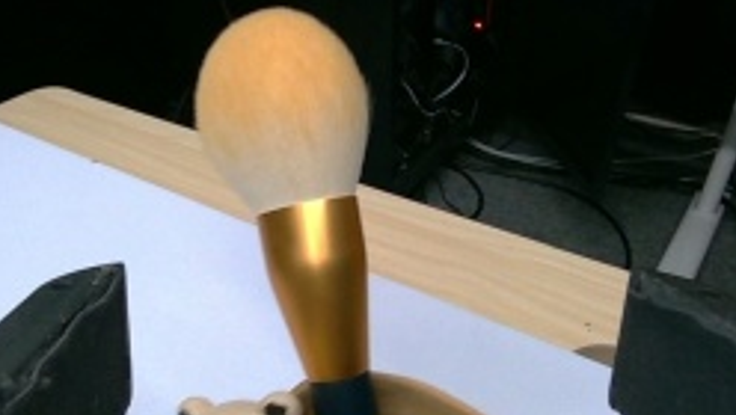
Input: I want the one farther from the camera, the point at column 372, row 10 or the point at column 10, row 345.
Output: The point at column 372, row 10 is further.
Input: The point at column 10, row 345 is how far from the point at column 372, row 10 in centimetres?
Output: Around 128 cm.
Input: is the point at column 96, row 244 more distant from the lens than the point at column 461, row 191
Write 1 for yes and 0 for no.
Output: 0
